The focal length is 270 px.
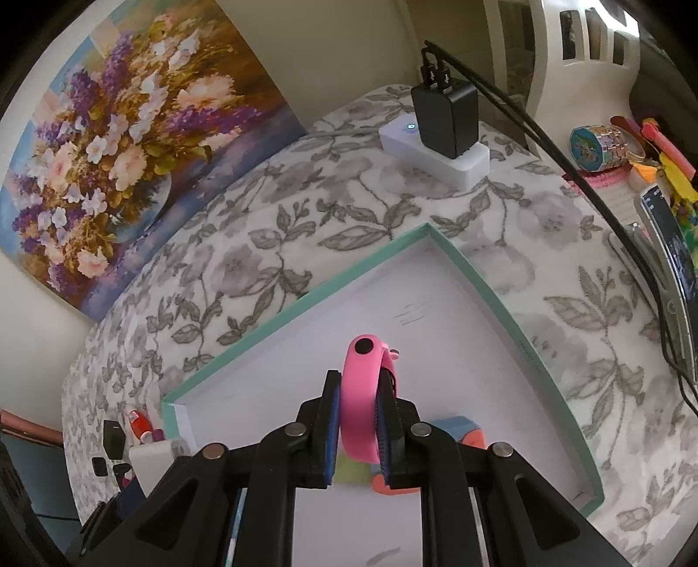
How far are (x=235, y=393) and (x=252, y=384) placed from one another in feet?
0.069

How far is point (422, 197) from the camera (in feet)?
0.742

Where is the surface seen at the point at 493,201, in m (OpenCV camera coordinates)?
(0.124, -0.094, 0.202)

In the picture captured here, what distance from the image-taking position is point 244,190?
0.328 metres

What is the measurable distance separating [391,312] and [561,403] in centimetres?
13.3

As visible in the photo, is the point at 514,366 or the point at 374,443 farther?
the point at 514,366

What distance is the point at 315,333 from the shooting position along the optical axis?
0.680ft

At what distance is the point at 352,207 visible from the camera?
24.7 cm

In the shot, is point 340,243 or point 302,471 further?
point 340,243

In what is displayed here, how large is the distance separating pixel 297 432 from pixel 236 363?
162 millimetres

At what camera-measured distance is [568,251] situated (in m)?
0.164

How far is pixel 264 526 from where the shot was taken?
0.130ft

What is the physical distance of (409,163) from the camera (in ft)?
0.801

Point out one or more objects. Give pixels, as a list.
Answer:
- pink band (361,392)

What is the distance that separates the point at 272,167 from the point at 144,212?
0.227 m

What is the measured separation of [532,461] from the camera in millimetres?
124

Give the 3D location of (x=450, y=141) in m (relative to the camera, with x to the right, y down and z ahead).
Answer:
(0.079, -0.136, 0.179)

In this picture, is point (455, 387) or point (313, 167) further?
point (313, 167)
